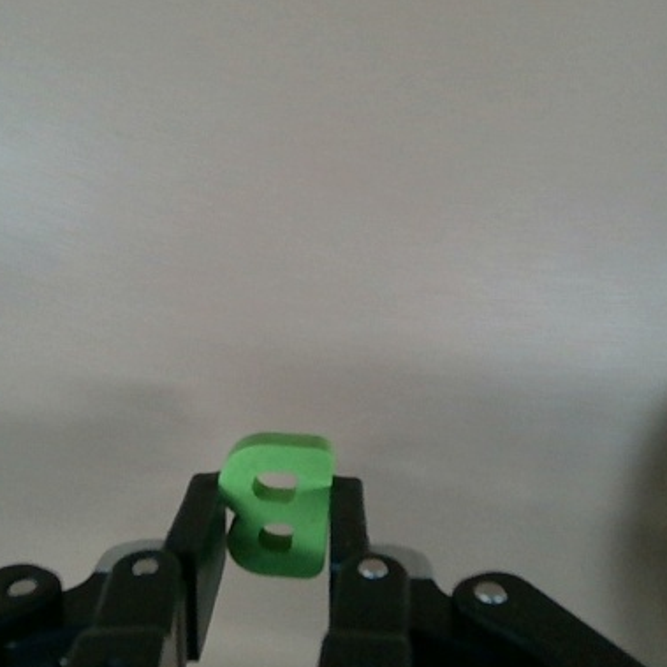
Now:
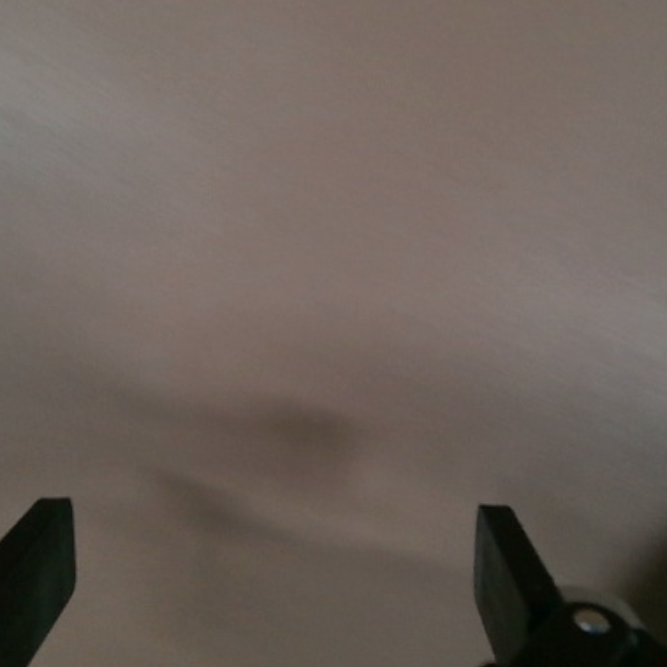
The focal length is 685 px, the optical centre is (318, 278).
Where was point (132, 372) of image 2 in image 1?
[340, 348]
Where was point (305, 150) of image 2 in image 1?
[448, 141]
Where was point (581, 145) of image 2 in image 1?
[664, 101]
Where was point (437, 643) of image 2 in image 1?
[623, 530]
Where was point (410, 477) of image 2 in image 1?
[578, 396]
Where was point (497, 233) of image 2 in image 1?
[611, 183]
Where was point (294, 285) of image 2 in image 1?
[459, 253]
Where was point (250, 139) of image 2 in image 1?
[403, 139]
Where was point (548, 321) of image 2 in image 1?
[664, 248]
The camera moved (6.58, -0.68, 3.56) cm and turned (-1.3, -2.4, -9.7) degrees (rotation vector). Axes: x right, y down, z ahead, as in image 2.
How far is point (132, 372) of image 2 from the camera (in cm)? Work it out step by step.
In image 1: (340, 348)
Lens distortion: small
Without the rotation = (340, 348) rotated by (1.3, 2.4, 9.7) degrees = (358, 338)
Shift in x = 358 - 132 = 226 px
Pixels from centre = 358 - 318 = 40 px
Depth = (focal length * move right - pixels from centre * move ahead) / shift = (685 * 6.58 - 40 * 3.56) / 226 = (4507.3 - 142.4) / 226 = 4364.9 / 226 = 19.3 cm
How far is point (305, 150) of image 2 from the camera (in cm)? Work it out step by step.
In image 1: (448, 141)
Lens distortion: small
Without the rotation = (448, 141) rotated by (1.3, 2.4, 9.7) degrees = (501, 150)
Shift in x = 501 - 305 = 196 px
Pixels from centre = 501 - 318 = 183 px
Depth = (focal length * move right - pixels from centre * move ahead) / shift = (685 * 6.58 - 183 * 3.56) / 196 = (4507.3 - 651.48) / 196 = 3855.82 / 196 = 19.7 cm
